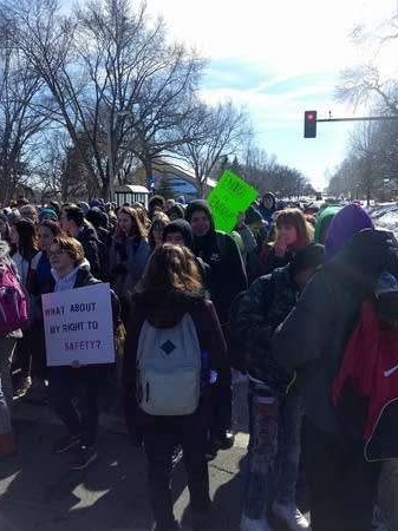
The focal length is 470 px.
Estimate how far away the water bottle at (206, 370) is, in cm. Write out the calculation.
Endpoints: (204, 350), (206, 386)
Actual size ≈ 21.1 cm
Apparent size = √((206 - 204)² + (386 - 350)²) = 36 px
Distance from the camera = focal length × actual size / apparent size = 470 × 21.1 / 36 = 275.5 cm
